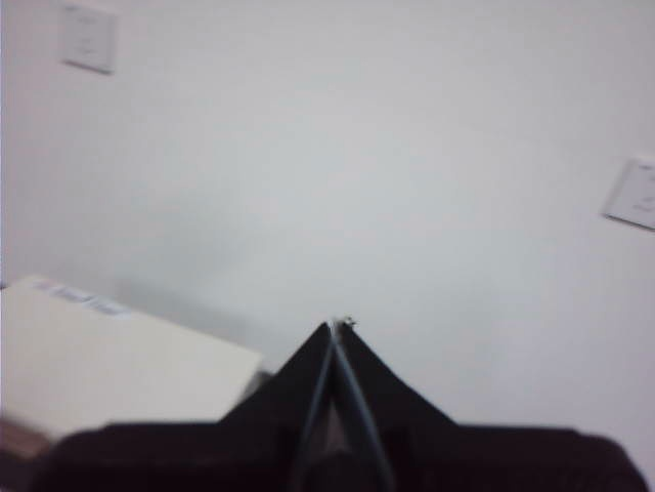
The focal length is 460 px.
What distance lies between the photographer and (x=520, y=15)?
596mm

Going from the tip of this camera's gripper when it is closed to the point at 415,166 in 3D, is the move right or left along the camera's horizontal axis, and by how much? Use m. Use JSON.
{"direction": "right", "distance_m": 0.119}

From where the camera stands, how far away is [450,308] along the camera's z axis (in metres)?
0.77

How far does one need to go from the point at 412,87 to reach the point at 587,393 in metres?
0.58

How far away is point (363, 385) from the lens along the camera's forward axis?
0.302ft

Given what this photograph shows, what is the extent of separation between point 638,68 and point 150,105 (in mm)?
689

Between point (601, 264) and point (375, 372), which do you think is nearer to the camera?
point (375, 372)

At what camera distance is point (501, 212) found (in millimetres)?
692

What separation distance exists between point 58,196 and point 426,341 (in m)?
0.69

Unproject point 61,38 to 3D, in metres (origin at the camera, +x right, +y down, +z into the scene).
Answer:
(-0.420, -0.317, 0.710)

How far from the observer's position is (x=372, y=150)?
69.2cm

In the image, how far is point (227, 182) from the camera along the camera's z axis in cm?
75.3

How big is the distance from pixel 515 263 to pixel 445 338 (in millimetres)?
174

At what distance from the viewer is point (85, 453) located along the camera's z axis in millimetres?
53

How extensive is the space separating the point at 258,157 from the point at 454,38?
0.33 m

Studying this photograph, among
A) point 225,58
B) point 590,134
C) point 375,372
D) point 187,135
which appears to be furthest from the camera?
point 187,135

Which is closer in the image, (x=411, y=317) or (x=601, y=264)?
(x=601, y=264)

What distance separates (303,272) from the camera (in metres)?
0.80

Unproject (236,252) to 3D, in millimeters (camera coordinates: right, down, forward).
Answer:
(-172, 14, 801)

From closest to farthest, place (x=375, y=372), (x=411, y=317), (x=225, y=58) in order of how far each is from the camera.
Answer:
(x=375, y=372) < (x=225, y=58) < (x=411, y=317)

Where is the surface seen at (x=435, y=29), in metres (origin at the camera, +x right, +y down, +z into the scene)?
(0.133, -0.287, 0.619)

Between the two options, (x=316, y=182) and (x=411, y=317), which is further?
(x=411, y=317)

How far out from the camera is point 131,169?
2.530 feet

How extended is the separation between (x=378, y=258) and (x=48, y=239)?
0.60 metres

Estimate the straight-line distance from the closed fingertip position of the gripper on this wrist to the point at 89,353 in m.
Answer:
0.52

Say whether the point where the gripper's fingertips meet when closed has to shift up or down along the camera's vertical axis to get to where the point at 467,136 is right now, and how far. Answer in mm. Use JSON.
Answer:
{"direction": "up", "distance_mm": 180}

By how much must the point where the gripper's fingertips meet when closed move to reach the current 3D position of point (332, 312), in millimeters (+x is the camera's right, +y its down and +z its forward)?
(-6, 94, 685)
